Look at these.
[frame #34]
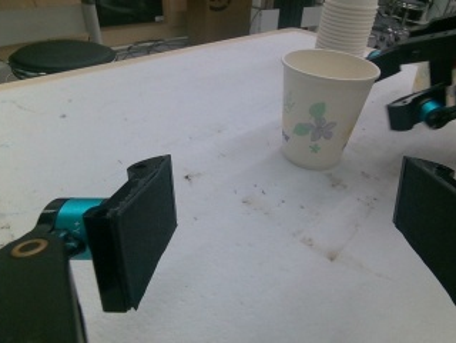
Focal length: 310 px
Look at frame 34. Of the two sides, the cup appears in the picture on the right.
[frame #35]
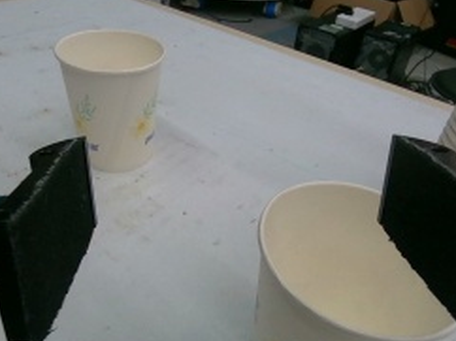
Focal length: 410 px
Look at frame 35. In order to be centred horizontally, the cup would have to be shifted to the right.
